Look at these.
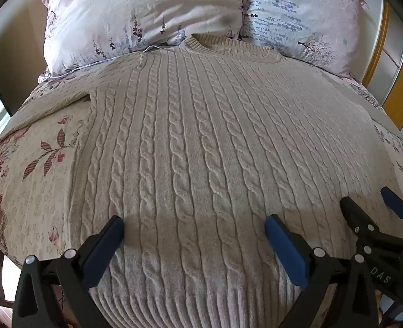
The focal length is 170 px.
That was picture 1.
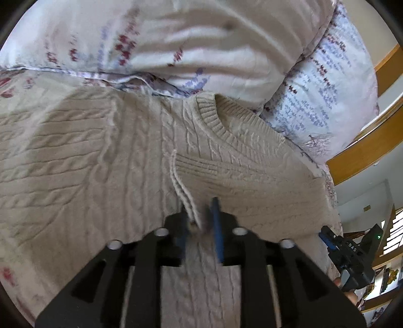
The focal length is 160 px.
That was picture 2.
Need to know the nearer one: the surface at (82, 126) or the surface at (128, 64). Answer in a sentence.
That's the surface at (82, 126).
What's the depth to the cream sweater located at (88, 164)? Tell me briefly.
Approximately 3.8 inches.
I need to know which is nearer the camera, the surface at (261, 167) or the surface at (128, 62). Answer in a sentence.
The surface at (128, 62) sits closer.
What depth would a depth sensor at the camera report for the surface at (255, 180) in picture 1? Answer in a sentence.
It's 4.9 inches away.
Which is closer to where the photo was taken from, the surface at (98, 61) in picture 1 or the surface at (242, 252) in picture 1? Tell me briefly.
Closer: the surface at (242, 252) in picture 1
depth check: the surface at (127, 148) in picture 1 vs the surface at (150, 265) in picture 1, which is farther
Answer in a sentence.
The farther one is the surface at (127, 148) in picture 1.
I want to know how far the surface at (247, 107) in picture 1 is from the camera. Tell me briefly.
Approximately 7.1 inches.
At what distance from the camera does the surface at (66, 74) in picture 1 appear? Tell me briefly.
Estimated at 11.6 inches.
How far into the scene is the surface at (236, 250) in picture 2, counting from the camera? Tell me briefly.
Looks like 2.7 inches.
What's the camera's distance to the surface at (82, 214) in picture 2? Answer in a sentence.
That's 3.2 inches.
